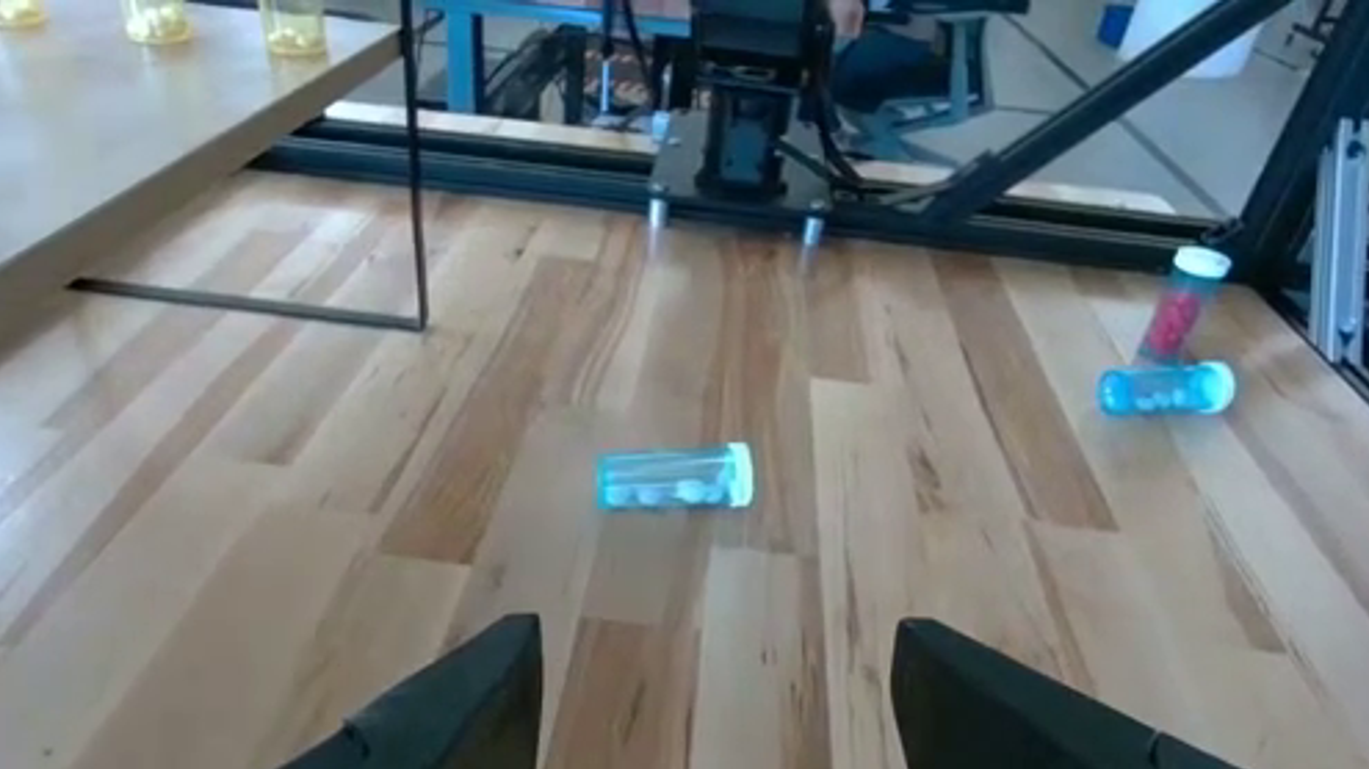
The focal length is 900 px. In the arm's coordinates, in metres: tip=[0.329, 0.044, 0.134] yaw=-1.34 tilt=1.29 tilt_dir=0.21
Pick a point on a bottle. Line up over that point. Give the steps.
Bottle: at (676, 477)
Spot straight below the gripper: below the image
Gap right in the image ≈ 0.008 m
Gap up in the image ≈ 0.229 m
Image right, in the arm's axes = (cos(yaw), sin(yaw)) = (cos(-1.34), sin(-1.34)) = (0.229, -0.973)
Image up, in the arm's axes = (-sin(yaw), cos(yaw)) = (0.973, 0.229)
Move = gap right × image right + gap up × image up = 0.008 × (0.229, -0.973) + 0.229 × (0.973, 0.229) = (0.225, 0.045) m
Goal = tip + move = (0.329, 0.044) + (0.225, 0.045) = (0.554, 0.089) m
Length of the move = √(0.225² + 0.045²) = 0.229 m
Lined up before the move (within 0.02 m)? 0.229 ≥ 0.02, so no
